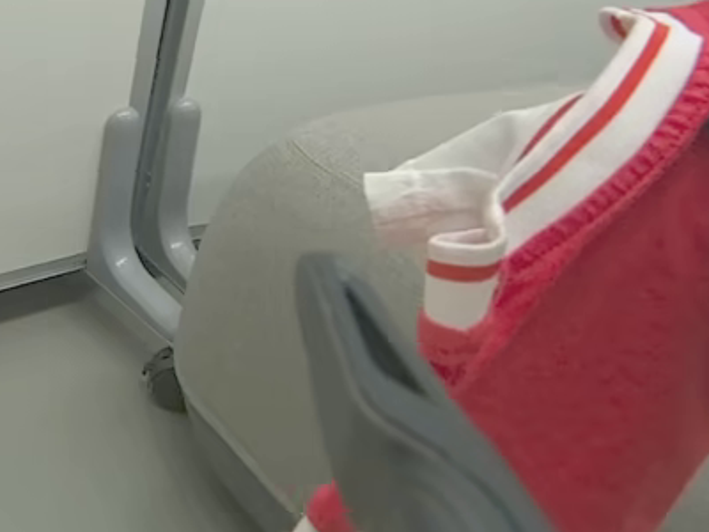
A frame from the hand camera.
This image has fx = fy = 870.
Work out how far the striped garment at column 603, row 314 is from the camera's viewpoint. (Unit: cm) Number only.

23.1

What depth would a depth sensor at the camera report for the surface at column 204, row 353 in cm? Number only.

65.1

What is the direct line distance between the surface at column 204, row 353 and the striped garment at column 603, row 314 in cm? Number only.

45.7

